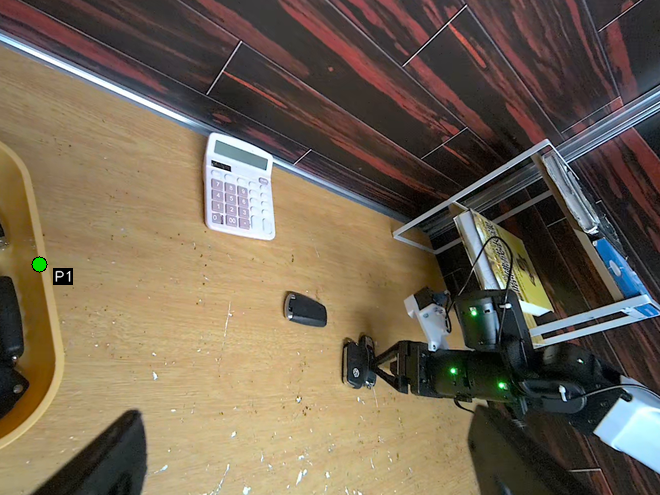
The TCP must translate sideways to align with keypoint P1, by 0.22 meters to the left.
